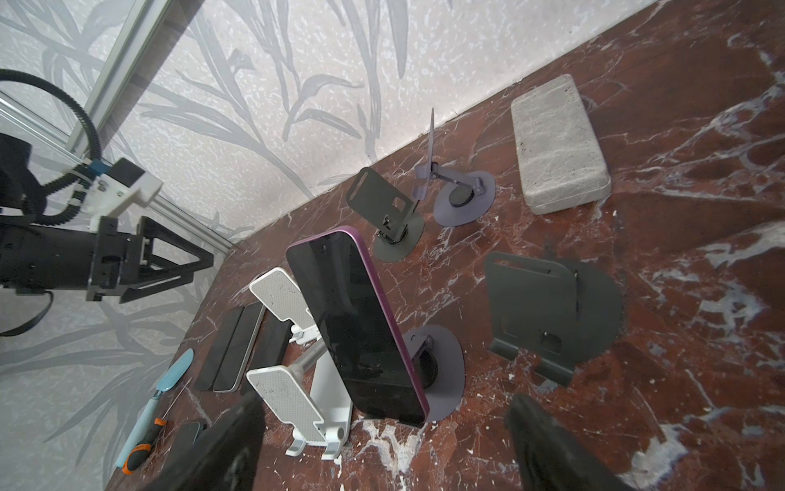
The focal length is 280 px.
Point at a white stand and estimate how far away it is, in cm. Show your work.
Location: (317, 413)
Edges: (288, 367), (332, 459)
Apparent size = √((332 - 288)² + (459 - 367)²) = 102 px
Real size ≈ 9.2 cm
Depth = focal length × real size / apparent size = 280 × 9.2 / 102 = 25.3 cm
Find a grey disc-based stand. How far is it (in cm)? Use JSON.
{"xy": [554, 300], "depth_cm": 17.5}
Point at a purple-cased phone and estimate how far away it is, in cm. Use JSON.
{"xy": [350, 230], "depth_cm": 17.0}
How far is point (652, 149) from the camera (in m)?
0.249
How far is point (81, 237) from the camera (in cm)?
27.1
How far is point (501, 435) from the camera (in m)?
0.206
